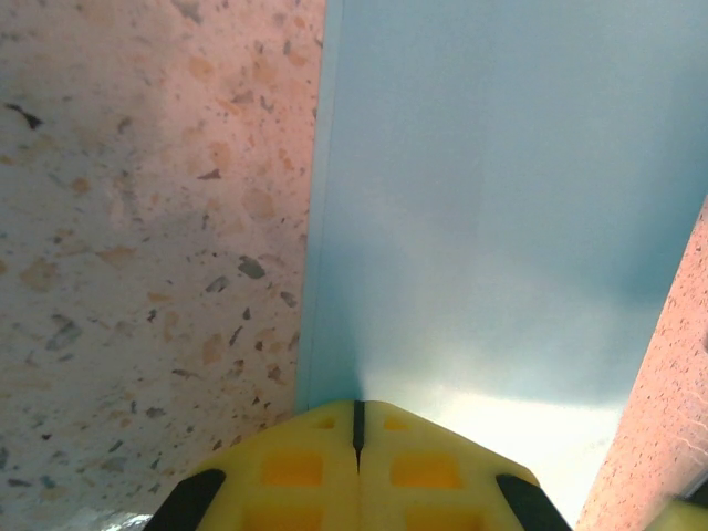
true distance the surface at column 625, row 498 to the surface at column 270, row 414 ... 26.0 cm
the surface at column 635, row 75 depth value ... 11.4 cm
the surface at column 675, row 106 to the surface at column 306, row 90 depth separation ... 6.5 cm
the surface at column 431, row 472 depth estimate ... 6.9 cm
camera-to-surface at column 435, row 225 distance ... 8.8 cm
spatial distance the surface at column 635, row 75 to the surface at column 675, row 106 ... 2.8 cm
